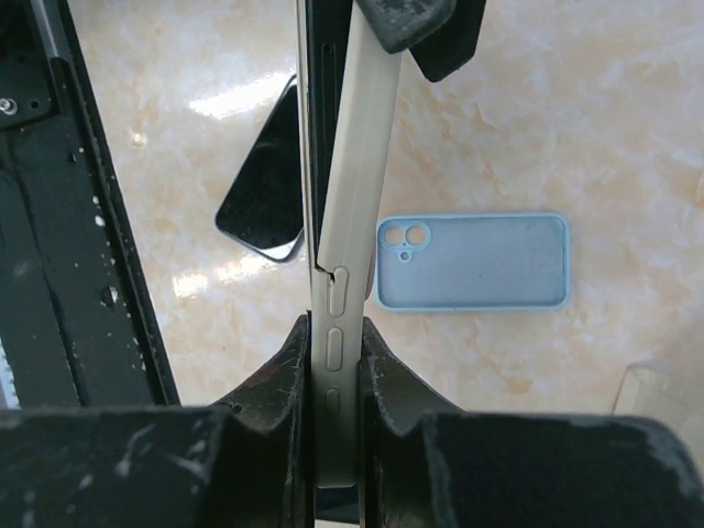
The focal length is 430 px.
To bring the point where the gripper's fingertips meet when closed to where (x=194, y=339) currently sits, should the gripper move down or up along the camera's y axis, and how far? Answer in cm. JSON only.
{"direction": "down", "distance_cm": 4.1}

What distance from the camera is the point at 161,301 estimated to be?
0.366 meters

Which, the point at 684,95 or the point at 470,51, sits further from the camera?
the point at 684,95

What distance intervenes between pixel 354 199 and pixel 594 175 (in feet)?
1.041

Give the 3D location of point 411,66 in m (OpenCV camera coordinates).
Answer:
(0.049, -0.163, 0.348)

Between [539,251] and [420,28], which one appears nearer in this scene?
[420,28]

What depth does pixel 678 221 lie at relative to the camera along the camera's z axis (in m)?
0.336

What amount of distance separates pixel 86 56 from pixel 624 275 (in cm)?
48.3

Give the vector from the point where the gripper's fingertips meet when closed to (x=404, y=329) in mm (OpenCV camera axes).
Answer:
(46, 30, 203)

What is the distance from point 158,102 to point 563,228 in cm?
35.0

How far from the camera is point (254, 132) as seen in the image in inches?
14.06

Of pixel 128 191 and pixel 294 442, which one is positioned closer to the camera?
pixel 294 442

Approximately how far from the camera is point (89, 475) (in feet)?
0.102

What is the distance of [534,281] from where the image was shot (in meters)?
0.343

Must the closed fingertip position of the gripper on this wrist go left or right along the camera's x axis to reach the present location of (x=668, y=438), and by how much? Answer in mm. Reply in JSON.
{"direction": "right", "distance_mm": 28}

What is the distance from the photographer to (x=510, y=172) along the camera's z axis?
0.344 meters

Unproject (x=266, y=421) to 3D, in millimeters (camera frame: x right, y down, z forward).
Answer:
(-13, 24, 68)

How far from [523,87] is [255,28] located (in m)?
0.224

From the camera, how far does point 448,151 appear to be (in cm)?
34.7

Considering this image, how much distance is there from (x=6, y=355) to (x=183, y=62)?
297 millimetres

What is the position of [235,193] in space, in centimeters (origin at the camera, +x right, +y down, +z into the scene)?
(-9.4, -6.1, 35.0)

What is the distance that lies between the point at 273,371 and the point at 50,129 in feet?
1.280

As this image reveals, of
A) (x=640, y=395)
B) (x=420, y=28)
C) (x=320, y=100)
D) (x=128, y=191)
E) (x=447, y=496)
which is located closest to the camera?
(x=447, y=496)

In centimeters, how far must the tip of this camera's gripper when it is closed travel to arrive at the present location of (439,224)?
21.8

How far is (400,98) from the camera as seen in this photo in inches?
13.75

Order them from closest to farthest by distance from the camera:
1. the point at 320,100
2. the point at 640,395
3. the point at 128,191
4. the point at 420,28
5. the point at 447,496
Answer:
the point at 447,496 < the point at 420,28 < the point at 320,100 < the point at 640,395 < the point at 128,191

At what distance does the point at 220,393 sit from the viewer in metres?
0.364
